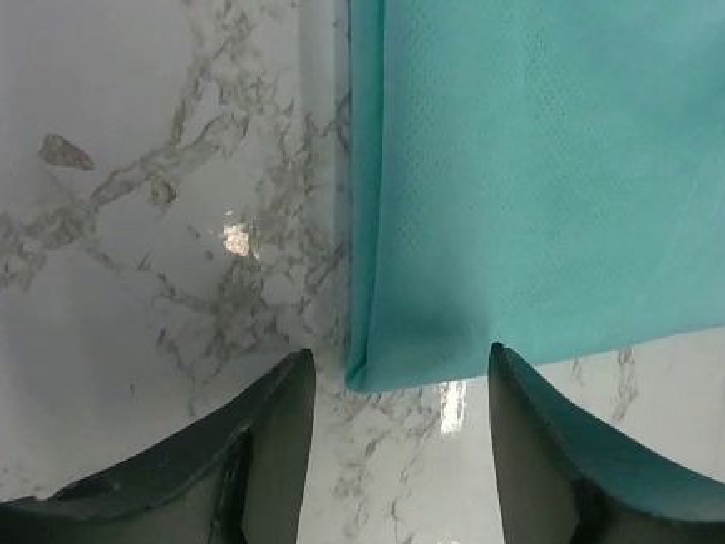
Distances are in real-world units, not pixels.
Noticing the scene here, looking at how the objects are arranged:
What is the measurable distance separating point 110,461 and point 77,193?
5.5 cm

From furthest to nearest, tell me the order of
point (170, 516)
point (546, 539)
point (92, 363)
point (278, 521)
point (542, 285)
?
point (542, 285), point (92, 363), point (278, 521), point (546, 539), point (170, 516)

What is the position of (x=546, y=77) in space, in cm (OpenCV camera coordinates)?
(4.4, -4.6, 15.3)

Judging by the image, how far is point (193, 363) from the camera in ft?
0.463

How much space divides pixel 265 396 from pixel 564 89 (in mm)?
103

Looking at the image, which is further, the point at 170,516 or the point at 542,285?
the point at 542,285

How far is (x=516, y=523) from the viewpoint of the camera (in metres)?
0.109

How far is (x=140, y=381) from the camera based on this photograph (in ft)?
0.449

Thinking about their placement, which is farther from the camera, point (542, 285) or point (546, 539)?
point (542, 285)

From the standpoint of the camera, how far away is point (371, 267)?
0.503ft

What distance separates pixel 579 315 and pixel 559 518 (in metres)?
0.105

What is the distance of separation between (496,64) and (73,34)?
0.285ft

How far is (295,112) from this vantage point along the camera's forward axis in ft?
0.468

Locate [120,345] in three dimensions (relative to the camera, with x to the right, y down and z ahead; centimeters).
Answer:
(-4.9, 1.5, 13.4)

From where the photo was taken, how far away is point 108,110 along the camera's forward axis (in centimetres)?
12.6

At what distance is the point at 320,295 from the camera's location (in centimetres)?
15.3

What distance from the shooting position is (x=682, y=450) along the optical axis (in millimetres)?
233

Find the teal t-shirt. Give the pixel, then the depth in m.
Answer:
[612,117], 0.163 m
